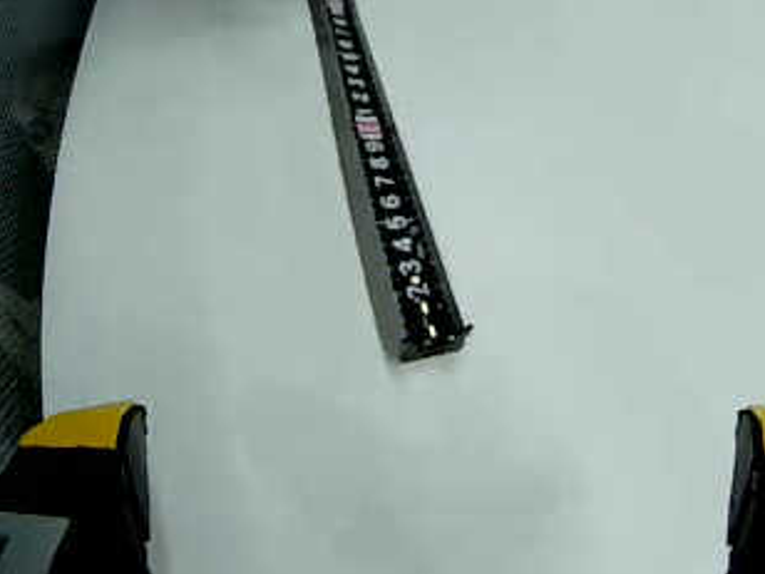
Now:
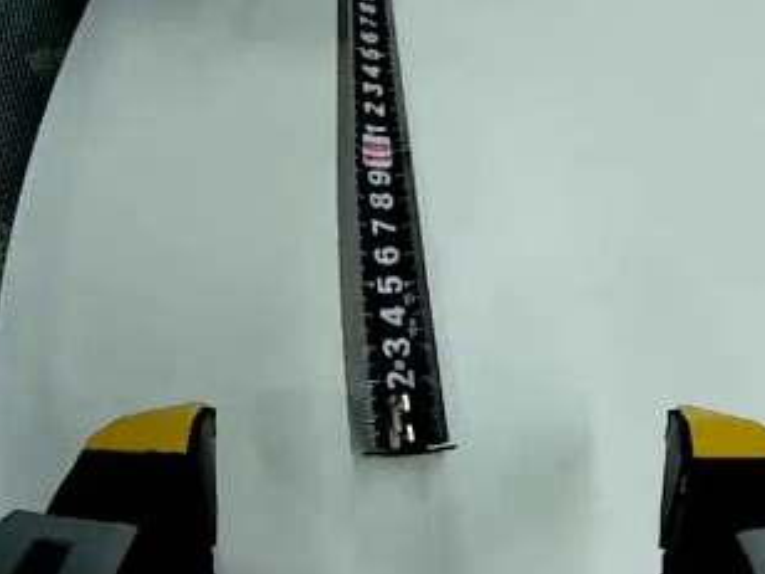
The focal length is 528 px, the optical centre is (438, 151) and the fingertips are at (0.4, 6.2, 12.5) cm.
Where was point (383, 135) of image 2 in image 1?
[372, 116]
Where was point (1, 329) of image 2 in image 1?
[46, 351]
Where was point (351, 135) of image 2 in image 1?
[347, 122]
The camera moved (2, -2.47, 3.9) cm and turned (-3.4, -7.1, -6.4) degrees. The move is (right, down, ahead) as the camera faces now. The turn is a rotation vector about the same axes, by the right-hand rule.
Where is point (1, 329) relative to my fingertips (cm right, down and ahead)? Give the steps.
In image 1: (46, 351)
Lens distortion: too large to triangulate
Depth by eye ≈ 13.8 cm
Right of the camera ≈ -16.3 cm
Down from the camera ≈ 6.6 cm
From the fingertips = (right, down, depth) - fingertips = (-16.3, 6.6, 13.8) - (0.4, 6.2, 12.5) = (-16.7, 0.4, 1.3) cm
Would the fingertips close on that exact spot? no
